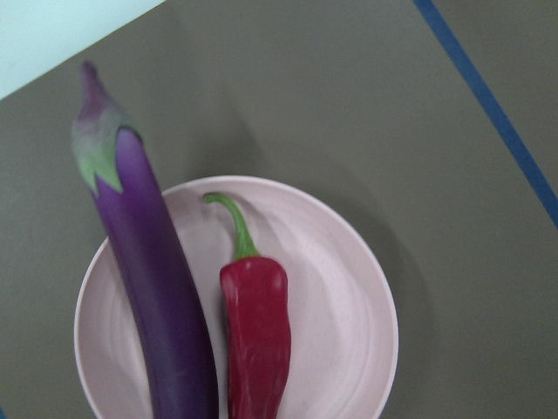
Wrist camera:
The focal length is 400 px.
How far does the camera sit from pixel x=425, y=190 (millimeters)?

I'd say 262 mm.

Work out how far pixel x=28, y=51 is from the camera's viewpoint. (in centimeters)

Estimated at 29.3 cm.

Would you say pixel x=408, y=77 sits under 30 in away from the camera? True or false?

True.

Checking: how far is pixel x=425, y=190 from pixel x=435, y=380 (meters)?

approx 0.121 m

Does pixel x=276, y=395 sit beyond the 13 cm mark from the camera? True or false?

True.

